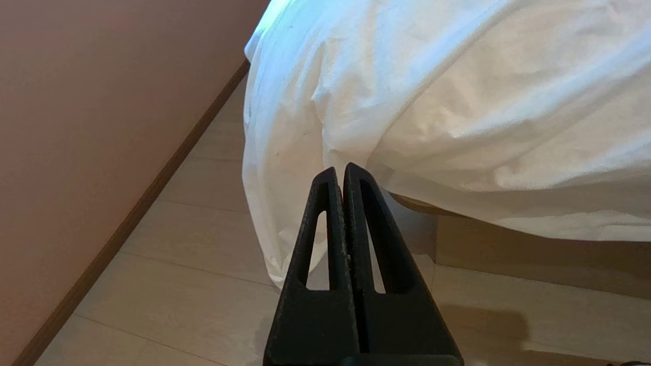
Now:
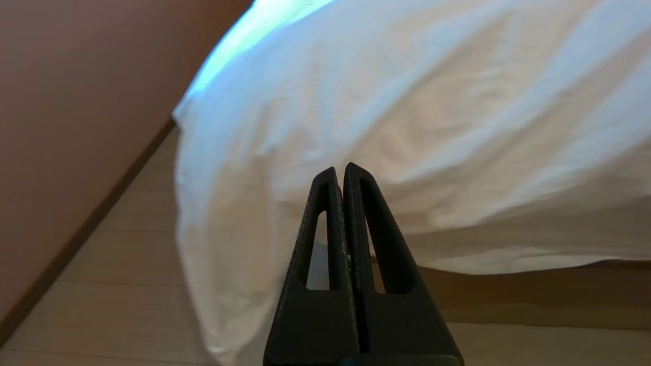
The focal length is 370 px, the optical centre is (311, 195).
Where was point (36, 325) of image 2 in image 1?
[141, 235]
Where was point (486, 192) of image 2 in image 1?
[567, 152]
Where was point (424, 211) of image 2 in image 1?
[489, 169]
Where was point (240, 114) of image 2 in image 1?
[297, 55]
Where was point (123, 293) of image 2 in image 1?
[208, 215]
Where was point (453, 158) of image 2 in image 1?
[529, 111]
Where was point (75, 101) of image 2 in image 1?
[165, 33]
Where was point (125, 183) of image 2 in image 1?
[213, 113]
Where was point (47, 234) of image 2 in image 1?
[147, 159]
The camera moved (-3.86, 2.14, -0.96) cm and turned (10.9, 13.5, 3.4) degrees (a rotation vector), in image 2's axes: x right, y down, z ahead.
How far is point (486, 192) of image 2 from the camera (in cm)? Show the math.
In image 1: (567, 152)
Lens distortion: small
With the camera's turn undone = (567, 152) rotated by (-10.9, -13.5, -3.4) degrees = (453, 213)
Shift in x = 453 - 486 = -33 px
Pixels from centre = 453 - 311 = 142 px
Depth = (focal length * move right - pixels from centre * move ahead) / shift = (370 * (-3.86) - 142 * (-0.96)) / (-33) = (-1428.2 - (-136.32)) / (-33) = -1291.88 / (-33) = 39.1 cm
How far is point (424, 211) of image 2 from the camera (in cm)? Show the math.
In image 1: (489, 169)
Lens distortion: small
With the camera's turn undone = (489, 169) rotated by (-10.9, -13.5, -3.4) degrees = (391, 232)
Shift in x = 391 - 424 = -33 px
Pixels from centre = 391 - 311 = 80 px
Depth = (focal length * move right - pixels from centre * move ahead) / shift = (370 * (-3.86) - 80 * (-0.96)) / (-33) = (-1428.2 - (-76.8)) / (-33) = -1351.4 / (-33) = 41.0 cm
